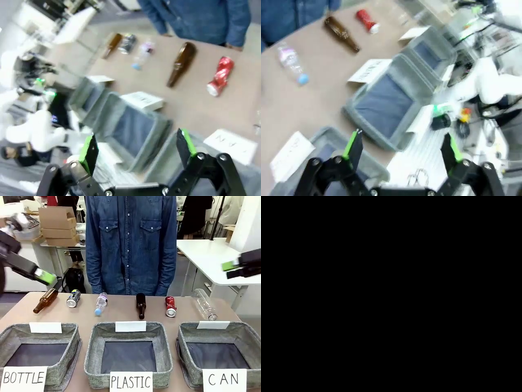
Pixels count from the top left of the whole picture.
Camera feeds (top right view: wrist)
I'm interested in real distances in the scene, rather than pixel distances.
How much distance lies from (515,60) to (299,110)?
316.7cm

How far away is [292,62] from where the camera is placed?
388 mm

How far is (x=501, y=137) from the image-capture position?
109.7 cm

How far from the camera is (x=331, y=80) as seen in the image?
0.47 meters

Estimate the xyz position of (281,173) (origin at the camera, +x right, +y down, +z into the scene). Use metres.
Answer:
(-0.252, 0.167, 0.241)

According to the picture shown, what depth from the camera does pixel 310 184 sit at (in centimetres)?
6.7

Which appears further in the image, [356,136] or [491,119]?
[491,119]

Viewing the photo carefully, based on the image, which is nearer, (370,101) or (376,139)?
(376,139)

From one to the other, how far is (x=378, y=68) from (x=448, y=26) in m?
1.44

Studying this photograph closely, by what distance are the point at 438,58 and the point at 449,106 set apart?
0.942 ft

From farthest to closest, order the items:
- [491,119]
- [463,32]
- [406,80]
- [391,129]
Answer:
[463,32] → [491,119] → [406,80] → [391,129]

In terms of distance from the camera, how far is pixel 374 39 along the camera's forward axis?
61.7cm

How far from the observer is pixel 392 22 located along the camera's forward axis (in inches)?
28.30

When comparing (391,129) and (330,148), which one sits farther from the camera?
(391,129)

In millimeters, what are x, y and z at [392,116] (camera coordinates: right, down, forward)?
(4, 58, 529)

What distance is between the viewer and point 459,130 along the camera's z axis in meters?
0.92

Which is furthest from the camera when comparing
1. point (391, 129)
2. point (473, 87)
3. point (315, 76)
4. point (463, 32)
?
point (463, 32)

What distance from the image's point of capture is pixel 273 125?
0.33m

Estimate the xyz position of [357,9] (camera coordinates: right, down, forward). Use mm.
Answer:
(-167, -448, 629)

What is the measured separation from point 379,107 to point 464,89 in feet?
1.62

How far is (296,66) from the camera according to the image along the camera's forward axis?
40.7cm

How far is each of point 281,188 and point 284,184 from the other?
1.4 centimetres

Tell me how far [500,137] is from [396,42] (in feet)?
4.06
